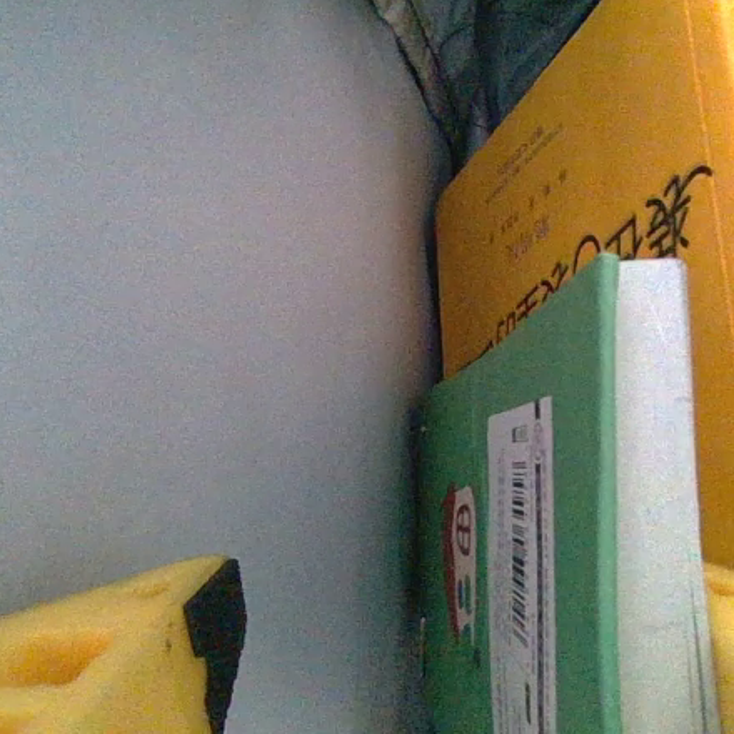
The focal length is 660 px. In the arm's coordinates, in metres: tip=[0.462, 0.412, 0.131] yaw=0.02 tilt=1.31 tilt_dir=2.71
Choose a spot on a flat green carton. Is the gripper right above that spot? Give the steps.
Flat green carton: pixel (542, 501)
Spot straight below the gripper: (516, 579)
Gap right in the image ≈ 0.007 m
Gap up in the image ≈ 0.014 m
Image right, in the arm's axes = (cos(yaw), sin(yaw)) = (cos(0.02), sin(0.02)) = (1.000, 0.020)
Image up, in the arm's axes = (-sin(yaw), cos(yaw)) = (-0.020, 1.000)
Move = gap right * image right + gap up * image up = 0.007 * (1.000, 0.020) + 0.014 * (-0.020, 1.000) = (0.007, 0.014) m
Goal = tip + move = (0.462, 0.412) + (0.007, 0.014) = (0.469, 0.426) m
Distance to move = sqrt(0.007^2 + 0.014^2) = 0.016 m
Lined up (within 0.02 m)? 0.016 < 0.02, so yes
